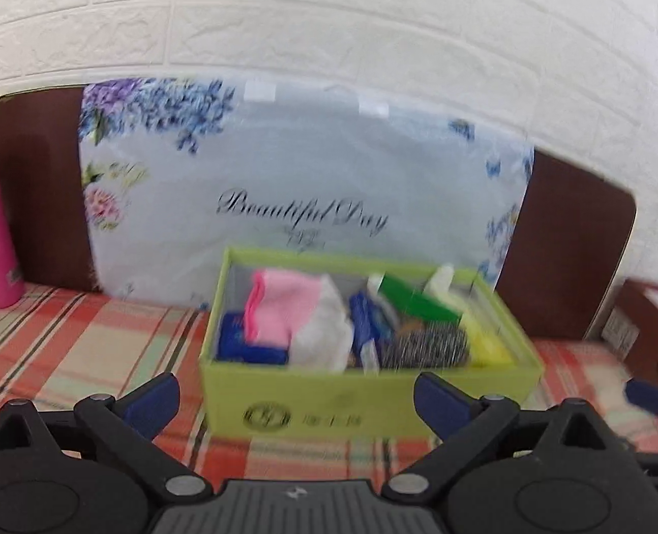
the surface at (285, 13) to the surface at (420, 391) depth separation (cm): 17
the surface at (538, 275) to the surface at (127, 328) depth separation (cm): 7
the surface at (578, 209) camera depth (cm): 39
